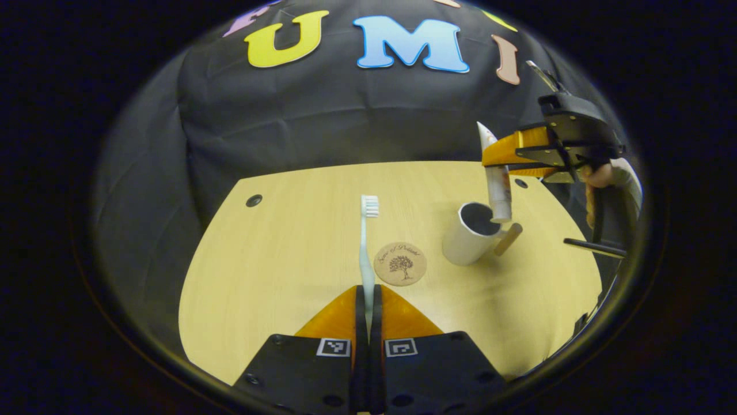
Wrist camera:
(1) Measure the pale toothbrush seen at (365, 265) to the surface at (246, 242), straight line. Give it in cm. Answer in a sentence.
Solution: In the real scene, the pale toothbrush seen at (365, 265) and the surface at (246, 242) are separated by 36.1 cm, point to point.
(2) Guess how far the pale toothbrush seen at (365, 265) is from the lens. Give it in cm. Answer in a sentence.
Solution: Measured from the camera, the pale toothbrush seen at (365, 265) is 14.9 cm away.
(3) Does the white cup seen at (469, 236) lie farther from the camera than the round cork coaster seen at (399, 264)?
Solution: nope
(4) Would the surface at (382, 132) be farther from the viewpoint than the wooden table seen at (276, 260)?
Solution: yep
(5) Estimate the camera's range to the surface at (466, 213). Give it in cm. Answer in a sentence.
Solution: Looking through the camera, the surface at (466, 213) is about 29.9 cm away.
